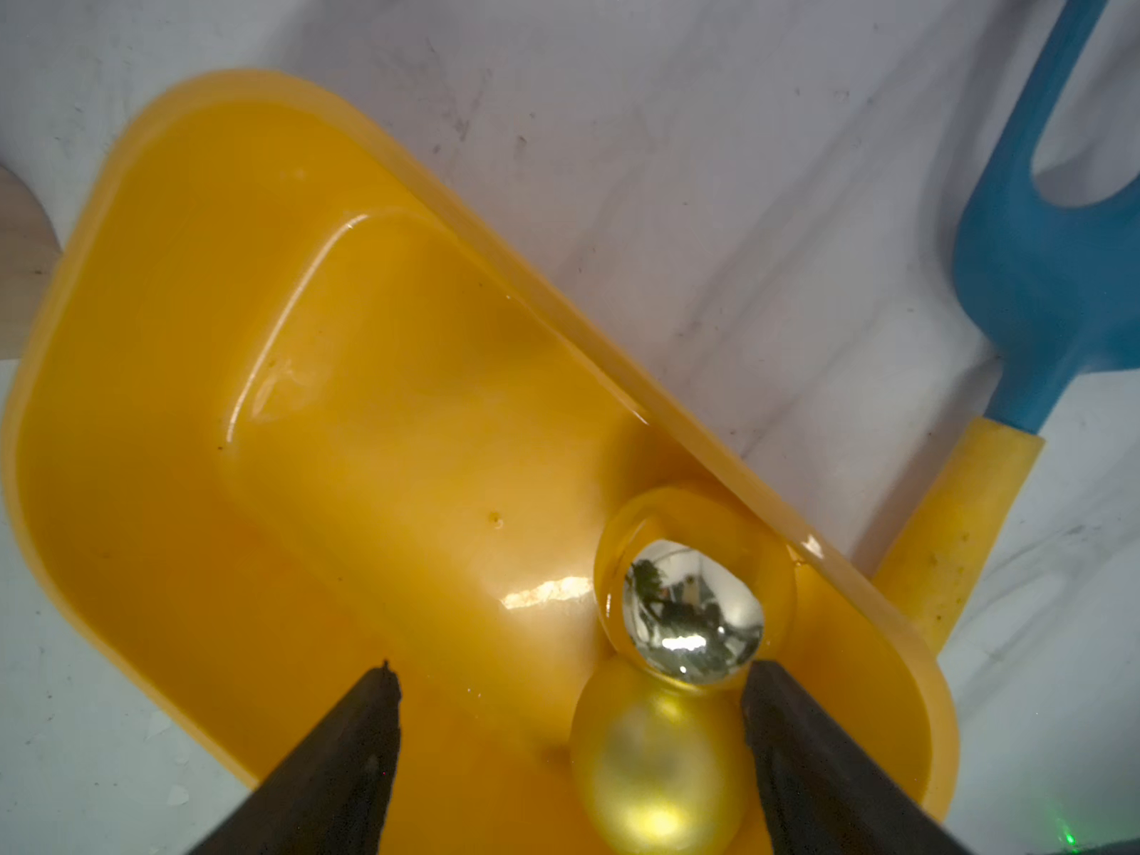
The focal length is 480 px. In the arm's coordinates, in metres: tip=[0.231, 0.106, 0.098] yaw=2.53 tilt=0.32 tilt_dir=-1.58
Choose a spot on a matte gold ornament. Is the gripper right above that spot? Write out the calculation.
Matte gold ornament: pixel (656, 764)
Spot straight below the gripper: (598, 580)
Offset right in the picture ≈ 0.018 m
Offset up in the picture ≈ -0.043 m
Picture right, in the arm's axes = (cos(yaw), sin(yaw)) = (cos(2.53), sin(2.53)) = (-0.819, 0.574)
Picture up, in the arm's axes = (-sin(yaw), cos(yaw)) = (-0.574, -0.819)
Move = offset right * picture right + offset up * picture up = 0.018 * (-0.819, 0.574) + (-0.043) * (-0.574, -0.819) = (0.010, 0.046) m
Target = tip + move = (0.231, 0.106) + (0.010, 0.046) = (0.241, 0.152) m
Distance to move = sqrt(0.010^2 + 0.046^2) = 0.047 m
Lined up (within 0.02 m)? 0.047 >= 0.02, so no
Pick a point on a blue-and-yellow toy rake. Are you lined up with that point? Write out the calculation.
Blue-and-yellow toy rake: pixel (1076, 297)
Spot straight below the gripper: (598, 580)
Offset right in the picture ≈ 0.119 m
Offset up in the picture ≈ 0.072 m
Picture right, in the arm's axes = (cos(yaw), sin(yaw)) = (cos(2.53), sin(2.53)) = (-0.819, 0.574)
Picture up, in the arm's axes = (-sin(yaw), cos(yaw)) = (-0.574, -0.819)
Move = offset right * picture right + offset up * picture up = 0.119 * (-0.819, 0.574) + 0.072 * (-0.574, -0.819) = (-0.139, 0.009) m
Target = tip + move = (0.231, 0.106) + (-0.139, 0.009) = (0.092, 0.115) m
Distance to move = sqrt((-0.139)^2 + 0.009^2) = 0.139 m
Lined up (within 0.02 m)? 0.139 >= 0.02, so no
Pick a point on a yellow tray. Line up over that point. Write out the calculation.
Yellow tray: pixel (264, 443)
Spot straight below the gripper: (598, 580)
Offset right in the picture ≈ -0.141 m
Offset up in the picture ≈ 0.021 m
Picture right, in the arm's axes = (cos(yaw), sin(yaw)) = (cos(2.53), sin(2.53)) = (-0.819, 0.574)
Picture up, in the arm's axes = (-sin(yaw), cos(yaw)) = (-0.574, -0.819)
Move = offset right * picture right + offset up * picture up = -0.141 * (-0.819, 0.574) + 0.021 * (-0.574, -0.819) = (0.103, -0.098) m
Target = tip + move = (0.231, 0.106) + (0.103, -0.098) = (0.334, 0.008) m
Distance to move = sqrt(0.103^2 + (-0.098)^2) = 0.142 m
Lined up to begin with (within 0.02 m)? 0.142 >= 0.02, so no
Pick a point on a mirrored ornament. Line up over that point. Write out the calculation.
Mirrored ornament: pixel (695, 610)
Spot straight below the gripper: (598, 580)
Offset right in the picture ≈ 0.026 m
Offset up in the picture ≈ -0.002 m
Picture right, in the arm's axes = (cos(yaw), sin(yaw)) = (cos(2.53), sin(2.53)) = (-0.819, 0.574)
Picture up, in the arm's axes = (-sin(yaw), cos(yaw)) = (-0.574, -0.819)
Move = offset right * picture right + offset up * picture up = 0.026 * (-0.819, 0.574) + (-0.002) * (-0.574, -0.819) = (-0.020, 0.017) m
Target = tip + move = (0.231, 0.106) + (-0.020, 0.017) = (0.211, 0.123) m
Distance to move = sqrt((-0.020)^2 + 0.017^2) = 0.026 m
Lined up to begin with (within 0.02 m)? 0.026 >= 0.02, so no
